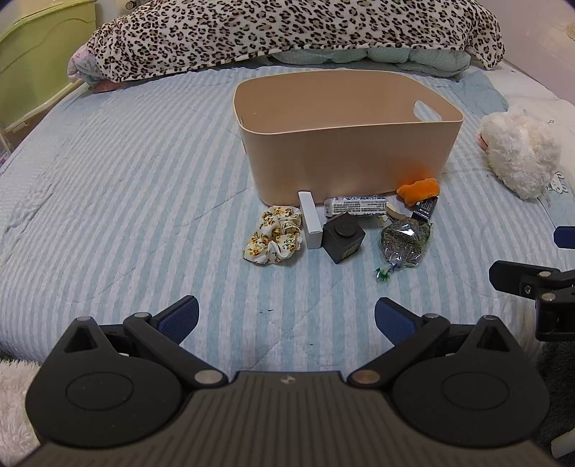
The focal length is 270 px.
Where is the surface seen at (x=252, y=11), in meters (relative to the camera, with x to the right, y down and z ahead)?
(-0.099, -0.612, 0.545)

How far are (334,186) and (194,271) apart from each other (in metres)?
0.18

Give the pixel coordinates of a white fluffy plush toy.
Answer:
[518,150]

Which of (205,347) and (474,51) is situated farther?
(474,51)

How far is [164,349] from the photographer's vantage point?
0.228 ft

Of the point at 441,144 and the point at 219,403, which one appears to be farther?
the point at 441,144

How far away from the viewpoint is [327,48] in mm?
632

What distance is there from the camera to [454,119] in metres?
0.29

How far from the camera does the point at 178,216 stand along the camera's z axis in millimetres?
326

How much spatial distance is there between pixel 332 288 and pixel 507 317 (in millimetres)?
222

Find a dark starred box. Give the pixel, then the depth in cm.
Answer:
[426,208], 29.4 cm

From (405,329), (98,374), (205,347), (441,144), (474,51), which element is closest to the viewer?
(98,374)

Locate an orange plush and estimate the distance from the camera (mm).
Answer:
(419, 190), 303 mm

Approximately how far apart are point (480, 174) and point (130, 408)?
0.51m

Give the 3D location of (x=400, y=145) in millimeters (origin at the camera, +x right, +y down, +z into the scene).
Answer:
(125, -99, 271)

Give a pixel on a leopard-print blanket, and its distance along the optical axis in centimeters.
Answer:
[287, 33], 59.8 centimeters

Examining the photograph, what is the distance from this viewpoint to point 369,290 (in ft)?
0.85

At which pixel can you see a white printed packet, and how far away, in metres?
(355,206), 0.278 metres

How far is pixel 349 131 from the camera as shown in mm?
245

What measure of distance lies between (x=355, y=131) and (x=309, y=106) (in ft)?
0.66

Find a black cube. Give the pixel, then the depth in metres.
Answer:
(343, 237), 0.256 metres

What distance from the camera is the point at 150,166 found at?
1.285 feet

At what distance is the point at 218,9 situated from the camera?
0.55 meters
